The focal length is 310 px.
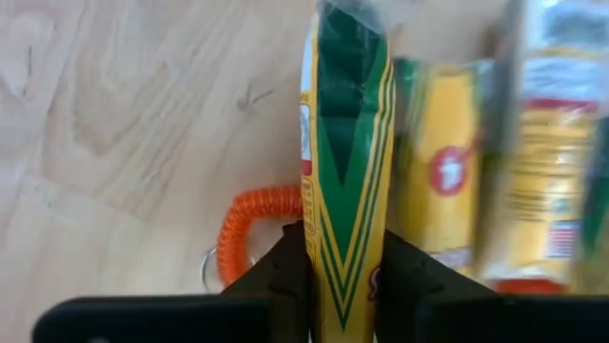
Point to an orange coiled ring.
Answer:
(249,229)

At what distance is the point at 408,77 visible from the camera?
0.279 feet

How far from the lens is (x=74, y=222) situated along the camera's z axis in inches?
4.66

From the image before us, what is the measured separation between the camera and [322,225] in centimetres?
6.8

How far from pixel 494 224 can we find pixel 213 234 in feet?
0.335

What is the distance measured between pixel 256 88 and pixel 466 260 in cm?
9.3

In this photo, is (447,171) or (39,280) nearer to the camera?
(447,171)

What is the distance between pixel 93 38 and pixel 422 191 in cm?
12.1

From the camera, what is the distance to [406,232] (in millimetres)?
92

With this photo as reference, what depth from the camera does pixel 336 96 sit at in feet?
0.215

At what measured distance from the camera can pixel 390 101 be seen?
0.068 m

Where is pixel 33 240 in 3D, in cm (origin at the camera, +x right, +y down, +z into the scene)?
(-10.6, 2.6, 11.9)

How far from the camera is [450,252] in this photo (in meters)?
0.092

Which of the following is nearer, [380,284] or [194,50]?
[380,284]

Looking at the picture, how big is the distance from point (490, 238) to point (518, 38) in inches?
2.49

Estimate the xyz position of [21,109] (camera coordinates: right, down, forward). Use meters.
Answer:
(-0.102, -0.024, 0.109)

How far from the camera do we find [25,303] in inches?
4.86
